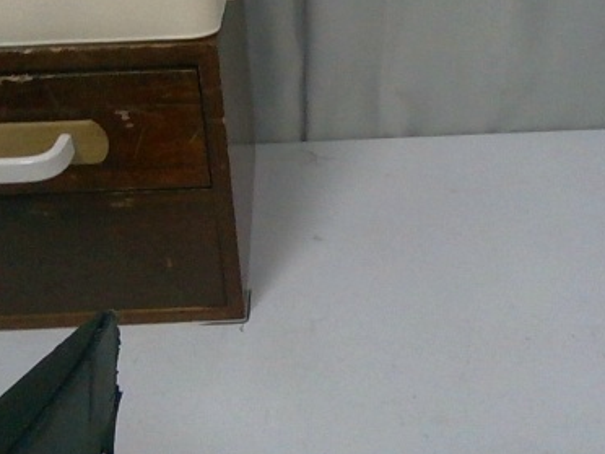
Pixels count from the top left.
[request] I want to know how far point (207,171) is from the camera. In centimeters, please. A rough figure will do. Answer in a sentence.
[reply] The distance between the lens and point (207,171) is 41 centimeters.
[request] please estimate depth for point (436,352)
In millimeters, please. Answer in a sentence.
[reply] The camera sees point (436,352) at a depth of 462 millimeters.
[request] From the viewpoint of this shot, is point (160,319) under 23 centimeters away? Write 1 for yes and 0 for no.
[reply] 0
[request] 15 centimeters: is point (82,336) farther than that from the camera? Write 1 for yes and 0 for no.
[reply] 0
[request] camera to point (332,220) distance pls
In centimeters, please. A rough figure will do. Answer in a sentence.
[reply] Point (332,220) is at a depth of 59 centimeters.
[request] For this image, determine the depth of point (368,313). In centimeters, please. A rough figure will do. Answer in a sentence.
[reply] From the lens, point (368,313) is about 49 centimeters away.
